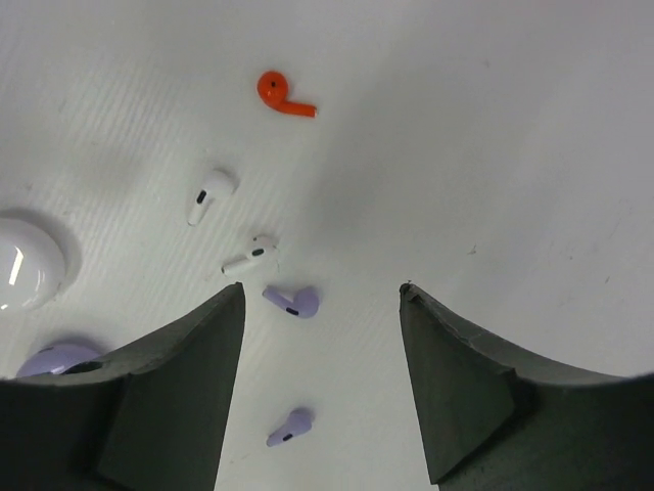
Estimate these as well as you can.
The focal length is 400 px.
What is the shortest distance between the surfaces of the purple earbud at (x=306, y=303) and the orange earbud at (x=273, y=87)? 3.8in
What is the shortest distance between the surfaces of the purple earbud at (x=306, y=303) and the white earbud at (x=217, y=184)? 2.1in
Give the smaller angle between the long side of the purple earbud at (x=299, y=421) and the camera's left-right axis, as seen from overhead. 27°
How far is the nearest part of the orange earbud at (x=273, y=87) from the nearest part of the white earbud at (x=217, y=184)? 1.6in
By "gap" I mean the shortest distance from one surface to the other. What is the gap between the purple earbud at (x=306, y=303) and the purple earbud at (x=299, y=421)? 2.8in
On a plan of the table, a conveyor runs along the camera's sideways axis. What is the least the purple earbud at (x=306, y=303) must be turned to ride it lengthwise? 5°
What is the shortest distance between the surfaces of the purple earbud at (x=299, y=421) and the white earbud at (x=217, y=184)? 5.4in
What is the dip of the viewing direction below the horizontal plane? 71°
